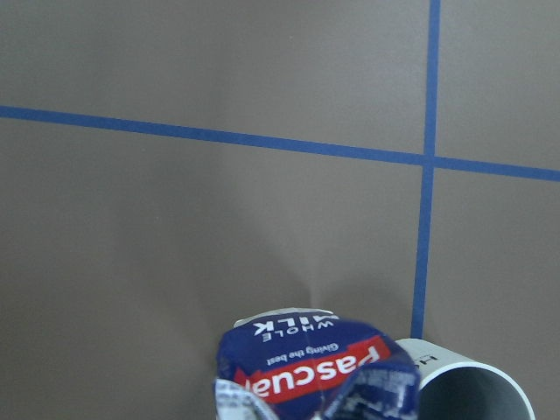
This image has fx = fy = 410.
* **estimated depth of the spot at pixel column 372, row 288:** 0.342 meters
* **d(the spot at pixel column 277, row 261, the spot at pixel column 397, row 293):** 0.104 meters
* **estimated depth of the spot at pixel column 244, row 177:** 0.347 meters
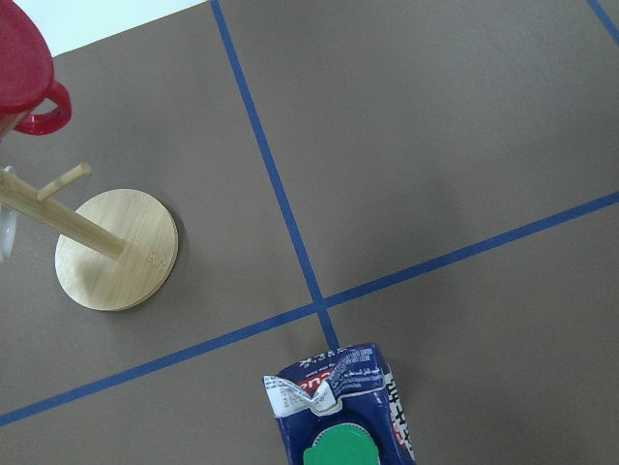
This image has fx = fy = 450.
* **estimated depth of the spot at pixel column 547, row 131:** 0.459 meters
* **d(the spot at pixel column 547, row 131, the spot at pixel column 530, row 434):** 0.291 meters
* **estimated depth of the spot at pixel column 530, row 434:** 0.381 meters
